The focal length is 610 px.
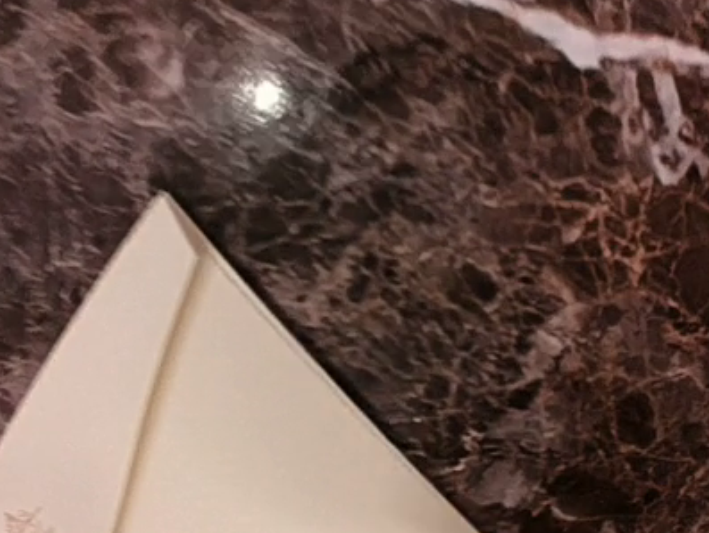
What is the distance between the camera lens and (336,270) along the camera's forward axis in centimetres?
11.7

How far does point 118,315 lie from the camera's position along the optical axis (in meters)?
0.132

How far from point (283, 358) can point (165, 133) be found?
0.055 meters

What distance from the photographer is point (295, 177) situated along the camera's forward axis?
11.8 cm

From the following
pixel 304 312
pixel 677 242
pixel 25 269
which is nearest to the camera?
pixel 677 242

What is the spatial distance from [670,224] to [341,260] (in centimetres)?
6.1

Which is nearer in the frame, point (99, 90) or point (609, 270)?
point (609, 270)

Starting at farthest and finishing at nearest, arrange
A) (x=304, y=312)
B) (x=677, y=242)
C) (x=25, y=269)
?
(x=25, y=269) > (x=304, y=312) > (x=677, y=242)

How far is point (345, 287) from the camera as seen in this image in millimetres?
117

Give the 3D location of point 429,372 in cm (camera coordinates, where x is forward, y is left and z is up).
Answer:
(11.3, -1.4, -2.0)

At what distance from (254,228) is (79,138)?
0.053 m

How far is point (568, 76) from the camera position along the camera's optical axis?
10.1 centimetres

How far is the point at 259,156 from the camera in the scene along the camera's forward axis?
12.0cm

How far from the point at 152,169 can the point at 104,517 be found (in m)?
0.089

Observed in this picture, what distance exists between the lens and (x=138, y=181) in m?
0.130

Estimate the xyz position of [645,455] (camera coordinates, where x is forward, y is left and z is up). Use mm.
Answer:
(102, -54, -35)

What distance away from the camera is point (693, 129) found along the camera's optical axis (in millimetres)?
95

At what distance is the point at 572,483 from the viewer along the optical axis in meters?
0.106

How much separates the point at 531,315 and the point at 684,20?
6.2 centimetres

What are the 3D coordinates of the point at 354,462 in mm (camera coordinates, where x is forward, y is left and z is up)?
(118, 0, -39)

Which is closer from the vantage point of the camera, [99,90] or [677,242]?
[677,242]

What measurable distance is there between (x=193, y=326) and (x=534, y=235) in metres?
0.071
